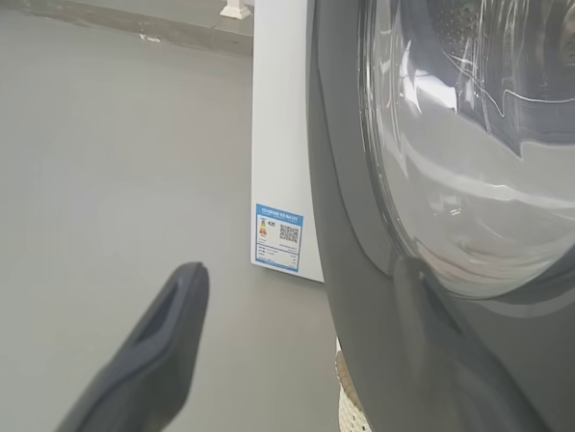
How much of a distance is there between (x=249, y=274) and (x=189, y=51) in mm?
810

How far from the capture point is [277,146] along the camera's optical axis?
21.59 inches

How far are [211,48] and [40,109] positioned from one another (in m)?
0.464

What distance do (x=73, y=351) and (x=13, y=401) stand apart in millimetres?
78

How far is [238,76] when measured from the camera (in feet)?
3.862

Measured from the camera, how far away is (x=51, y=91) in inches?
42.31

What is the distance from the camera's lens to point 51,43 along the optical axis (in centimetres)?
125.0

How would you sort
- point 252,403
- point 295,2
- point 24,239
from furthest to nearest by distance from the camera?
point 24,239
point 252,403
point 295,2

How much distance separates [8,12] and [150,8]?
1.639 feet

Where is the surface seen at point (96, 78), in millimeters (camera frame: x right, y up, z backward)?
(-446, 321, -1126)

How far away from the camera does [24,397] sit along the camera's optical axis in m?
0.545

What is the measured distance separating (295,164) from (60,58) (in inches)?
36.09

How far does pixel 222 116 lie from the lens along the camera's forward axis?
1040mm

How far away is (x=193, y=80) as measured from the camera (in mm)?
1143

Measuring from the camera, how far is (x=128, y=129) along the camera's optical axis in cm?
96.6

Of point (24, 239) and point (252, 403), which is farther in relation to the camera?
point (24, 239)

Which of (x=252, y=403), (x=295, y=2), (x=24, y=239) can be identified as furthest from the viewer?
(x=24, y=239)

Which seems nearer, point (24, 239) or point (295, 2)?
point (295, 2)

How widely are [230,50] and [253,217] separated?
769 mm

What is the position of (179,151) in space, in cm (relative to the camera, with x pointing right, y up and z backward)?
(-20.5, 12.1, -91.8)

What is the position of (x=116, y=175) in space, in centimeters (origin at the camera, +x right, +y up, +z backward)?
(-29.9, 6.9, -85.0)

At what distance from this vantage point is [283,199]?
594 mm

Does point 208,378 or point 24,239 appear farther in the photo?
point 24,239
